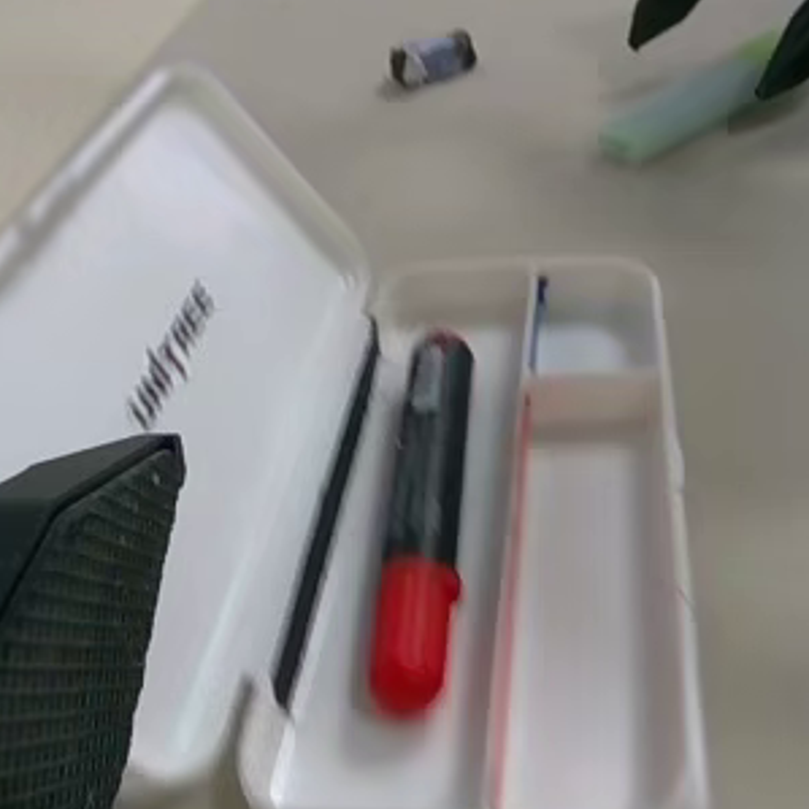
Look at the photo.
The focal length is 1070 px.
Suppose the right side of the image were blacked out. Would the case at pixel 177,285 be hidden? No.
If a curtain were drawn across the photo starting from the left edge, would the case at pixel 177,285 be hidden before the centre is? Yes.
